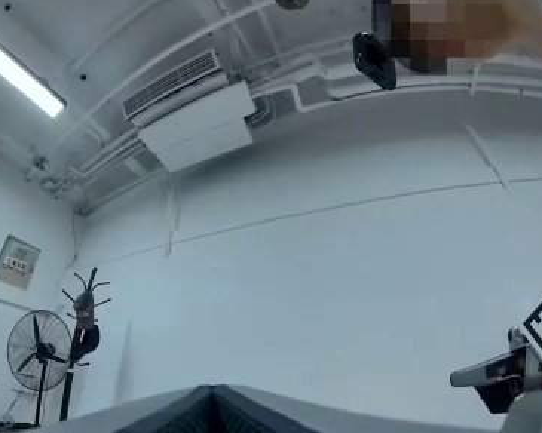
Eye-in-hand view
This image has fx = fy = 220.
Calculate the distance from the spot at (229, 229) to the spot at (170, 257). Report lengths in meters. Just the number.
0.59
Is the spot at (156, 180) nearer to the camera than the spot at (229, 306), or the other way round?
spot at (229, 306)
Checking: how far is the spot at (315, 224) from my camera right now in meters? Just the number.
1.58
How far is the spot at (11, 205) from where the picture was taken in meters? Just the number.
1.64
